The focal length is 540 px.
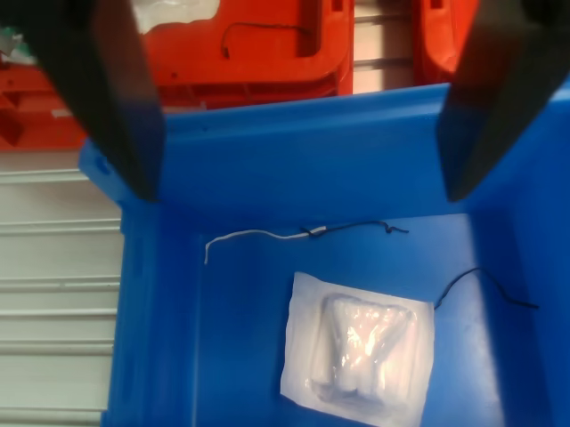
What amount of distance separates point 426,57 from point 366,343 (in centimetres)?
16.0

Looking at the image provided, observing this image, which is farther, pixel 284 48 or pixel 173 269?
pixel 284 48

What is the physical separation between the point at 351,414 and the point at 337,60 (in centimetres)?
19.3

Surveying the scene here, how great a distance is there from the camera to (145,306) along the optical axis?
27.4 cm

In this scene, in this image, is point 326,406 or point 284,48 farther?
point 284,48

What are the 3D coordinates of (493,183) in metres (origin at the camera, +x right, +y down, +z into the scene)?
(0.113, -0.013, 0.296)

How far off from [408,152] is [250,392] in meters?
0.163

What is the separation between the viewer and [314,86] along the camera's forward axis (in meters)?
0.306

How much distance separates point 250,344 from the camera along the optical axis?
32.2 cm

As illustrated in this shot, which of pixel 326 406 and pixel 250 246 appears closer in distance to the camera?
pixel 326 406

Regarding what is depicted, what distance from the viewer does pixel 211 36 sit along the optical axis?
0.417m

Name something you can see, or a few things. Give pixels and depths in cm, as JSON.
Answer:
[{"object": "blue box", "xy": [241, 337], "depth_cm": 32.5}]

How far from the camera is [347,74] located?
32.7 cm

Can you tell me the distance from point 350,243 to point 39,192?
22.1 cm

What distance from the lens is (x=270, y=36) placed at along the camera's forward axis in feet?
1.344

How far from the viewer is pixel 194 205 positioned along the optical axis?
0.308 m

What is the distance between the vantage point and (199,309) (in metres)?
0.335

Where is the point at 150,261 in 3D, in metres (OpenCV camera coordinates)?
(-0.070, 0.028, 0.282)
